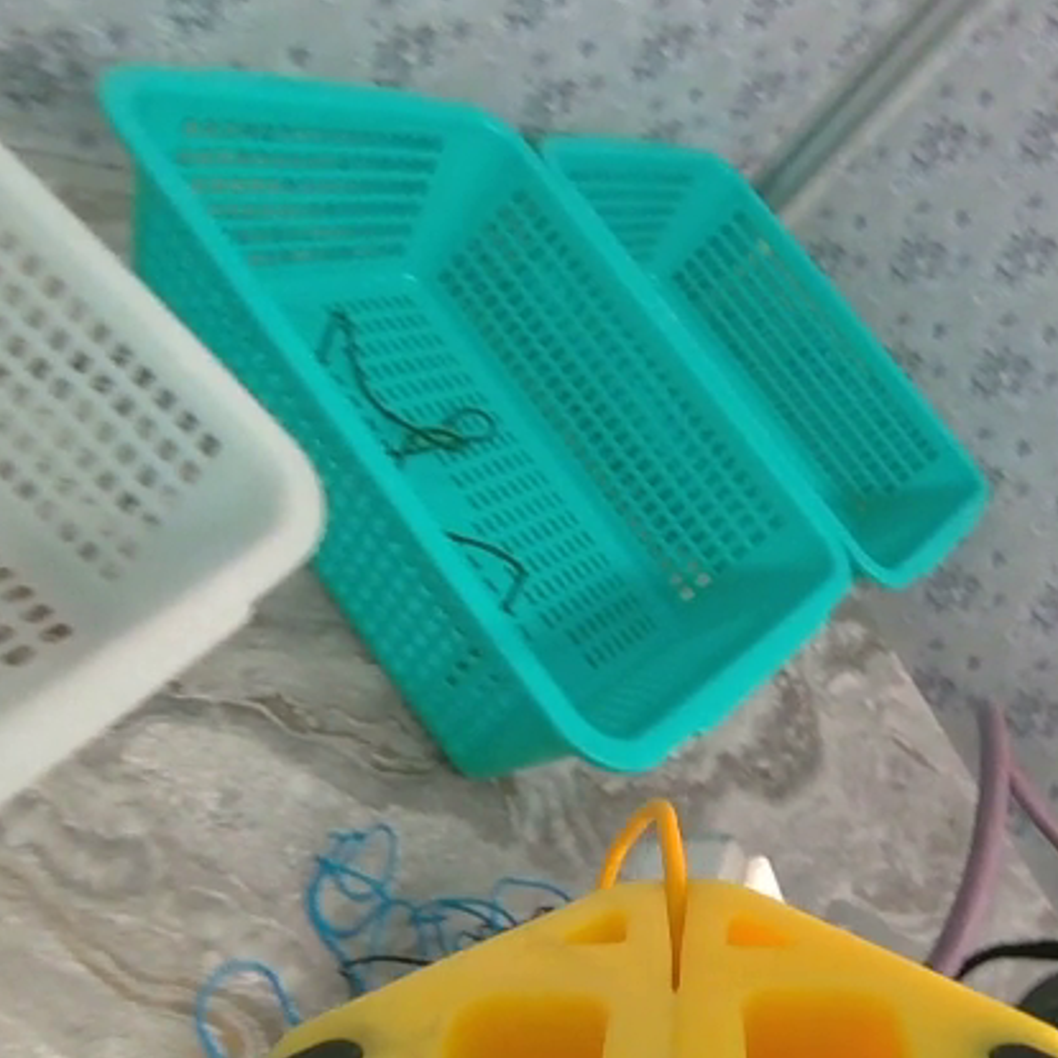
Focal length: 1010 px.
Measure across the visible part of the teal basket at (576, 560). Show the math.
Actual span ≈ 35.4 cm
Opposite edges: (226, 72), (706, 728)
Apparent span = sqrt((706 - 226)^2 + (728 - 72)^2) = 813 px
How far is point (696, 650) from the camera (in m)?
0.514
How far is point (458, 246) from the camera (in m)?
0.605
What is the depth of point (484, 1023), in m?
0.071
